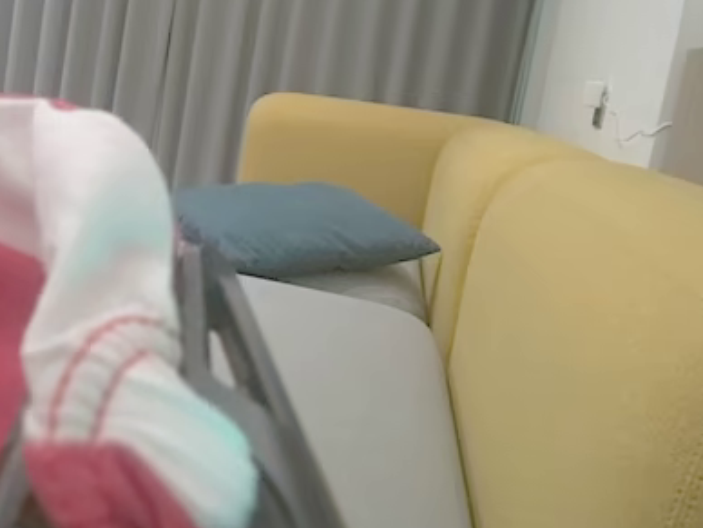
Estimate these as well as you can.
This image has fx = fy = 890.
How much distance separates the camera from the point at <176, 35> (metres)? Looks like 3.75 m.
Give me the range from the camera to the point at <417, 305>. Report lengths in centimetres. Somewhere near 187 cm.
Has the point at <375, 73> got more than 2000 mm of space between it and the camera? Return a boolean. True
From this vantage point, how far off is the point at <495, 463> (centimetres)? Somewhere near 99 cm.
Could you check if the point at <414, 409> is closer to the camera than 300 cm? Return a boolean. True
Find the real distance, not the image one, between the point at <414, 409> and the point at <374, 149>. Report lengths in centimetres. About 180 cm.
